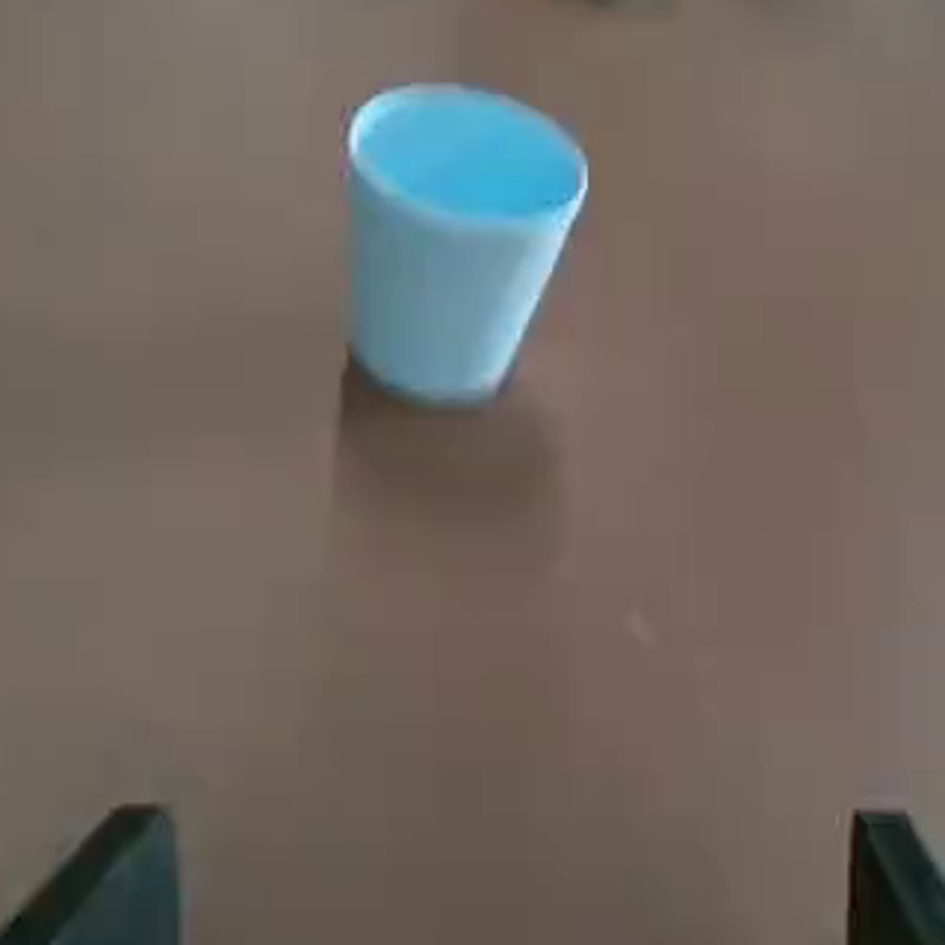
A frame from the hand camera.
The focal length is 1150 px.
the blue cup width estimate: 6.9 cm
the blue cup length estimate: 10.7 cm
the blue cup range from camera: 39.9 cm
